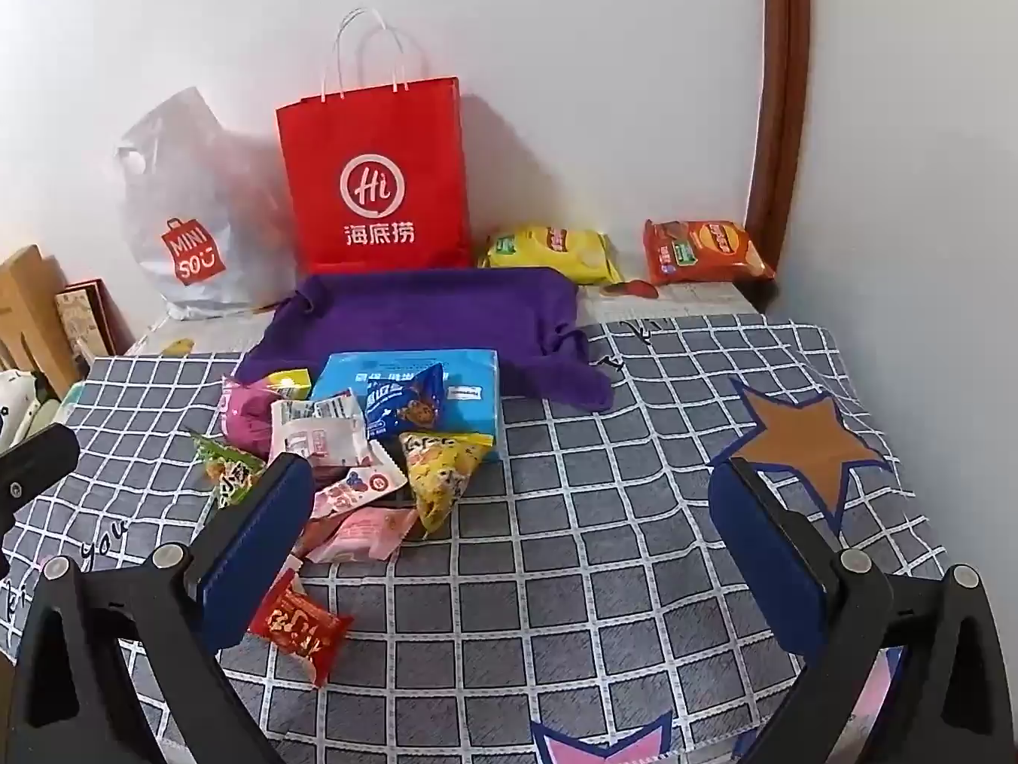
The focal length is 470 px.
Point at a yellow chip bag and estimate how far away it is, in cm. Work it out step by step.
Location: (580, 256)
Endpoints: (488, 248), (611, 260)
Size in pixels = √((611 − 488)² + (260 − 248)²) = 124 px
True size ≈ 17.0 cm
Depth = focal length × true size ÷ size in pixels = 470 × 17.0 ÷ 124 = 64.4 cm
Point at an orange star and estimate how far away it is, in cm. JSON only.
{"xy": [806, 439], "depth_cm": 35.1}
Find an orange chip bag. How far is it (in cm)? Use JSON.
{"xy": [681, 249], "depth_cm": 63.0}
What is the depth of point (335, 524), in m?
0.29
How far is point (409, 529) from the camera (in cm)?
30.4
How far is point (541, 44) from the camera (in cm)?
54.3
